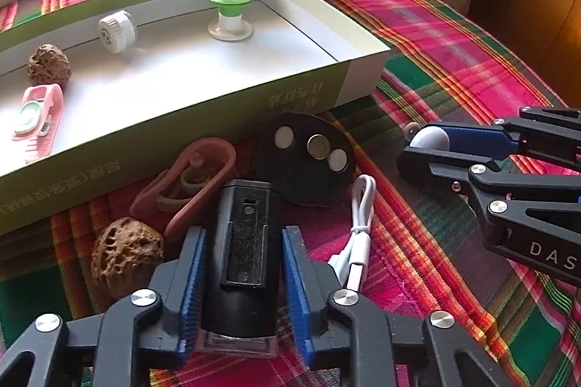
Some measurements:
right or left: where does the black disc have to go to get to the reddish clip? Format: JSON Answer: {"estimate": "left"}
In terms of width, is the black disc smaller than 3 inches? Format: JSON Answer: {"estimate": true}
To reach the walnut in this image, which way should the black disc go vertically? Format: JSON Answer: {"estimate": "up"}
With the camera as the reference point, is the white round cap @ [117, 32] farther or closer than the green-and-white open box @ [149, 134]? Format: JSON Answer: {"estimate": "farther"}
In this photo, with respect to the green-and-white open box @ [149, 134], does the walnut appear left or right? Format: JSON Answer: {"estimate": "left"}
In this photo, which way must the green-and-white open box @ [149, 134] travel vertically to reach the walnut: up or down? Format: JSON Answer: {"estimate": "up"}
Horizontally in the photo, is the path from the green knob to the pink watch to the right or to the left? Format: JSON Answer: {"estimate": "left"}
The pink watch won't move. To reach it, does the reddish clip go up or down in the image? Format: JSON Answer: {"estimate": "up"}
